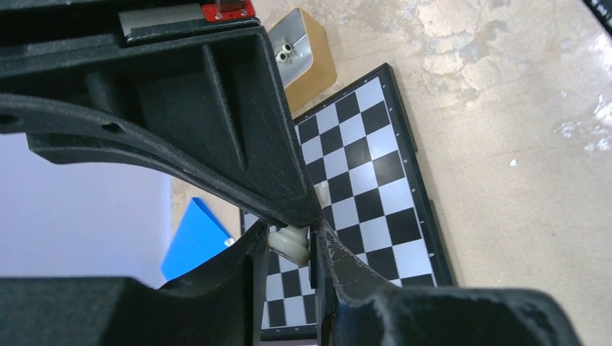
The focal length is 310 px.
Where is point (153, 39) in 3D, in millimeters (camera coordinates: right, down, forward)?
(-55, -48, 108)

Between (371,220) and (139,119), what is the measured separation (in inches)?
10.24

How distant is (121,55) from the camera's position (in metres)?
0.103

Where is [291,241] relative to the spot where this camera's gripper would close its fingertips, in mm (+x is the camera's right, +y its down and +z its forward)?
(0, 1, -25)

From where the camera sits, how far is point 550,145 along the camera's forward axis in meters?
0.255

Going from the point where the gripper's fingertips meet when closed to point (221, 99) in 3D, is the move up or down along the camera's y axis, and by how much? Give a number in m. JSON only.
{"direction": "up", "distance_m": 0.054}

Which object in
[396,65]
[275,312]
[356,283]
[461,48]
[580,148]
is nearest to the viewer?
[356,283]

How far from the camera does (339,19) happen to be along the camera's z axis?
44.6 centimetres

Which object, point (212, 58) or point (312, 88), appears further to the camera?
point (312, 88)

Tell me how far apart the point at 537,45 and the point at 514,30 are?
1.07 inches

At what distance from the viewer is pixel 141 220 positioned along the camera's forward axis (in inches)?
25.20

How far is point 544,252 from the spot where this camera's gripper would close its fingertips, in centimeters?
21.9

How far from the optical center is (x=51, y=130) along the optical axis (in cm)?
11.2

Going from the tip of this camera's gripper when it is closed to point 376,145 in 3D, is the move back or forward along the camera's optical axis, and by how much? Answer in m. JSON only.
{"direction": "forward", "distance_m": 0.197}

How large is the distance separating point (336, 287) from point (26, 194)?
64.9cm

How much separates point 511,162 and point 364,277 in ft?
0.833

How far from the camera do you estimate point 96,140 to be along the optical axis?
129 millimetres

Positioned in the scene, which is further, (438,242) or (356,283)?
(438,242)

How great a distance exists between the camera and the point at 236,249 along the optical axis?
10.3 cm

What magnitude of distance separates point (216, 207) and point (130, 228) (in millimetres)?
209

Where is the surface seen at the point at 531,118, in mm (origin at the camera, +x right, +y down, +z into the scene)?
(192, -50, 267)

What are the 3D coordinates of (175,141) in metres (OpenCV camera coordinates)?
(-0.051, -0.013, 0.117)

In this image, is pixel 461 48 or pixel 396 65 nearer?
pixel 461 48

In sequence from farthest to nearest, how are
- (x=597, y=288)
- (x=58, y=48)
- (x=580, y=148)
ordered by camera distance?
(x=580, y=148)
(x=597, y=288)
(x=58, y=48)

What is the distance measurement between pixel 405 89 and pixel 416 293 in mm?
353

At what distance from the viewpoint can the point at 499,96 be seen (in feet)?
0.945

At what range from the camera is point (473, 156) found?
293 mm
